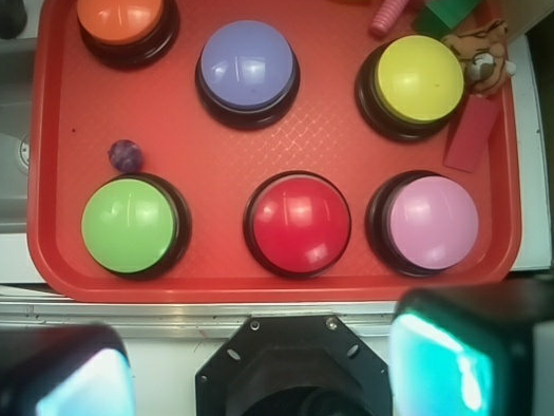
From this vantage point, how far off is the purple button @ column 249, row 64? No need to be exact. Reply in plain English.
That's 10 inches.
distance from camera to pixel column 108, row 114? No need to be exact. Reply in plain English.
11 inches from the camera.
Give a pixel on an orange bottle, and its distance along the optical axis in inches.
I can't find the orange bottle in this picture.
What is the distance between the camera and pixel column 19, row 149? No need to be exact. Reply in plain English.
Around 11 inches.
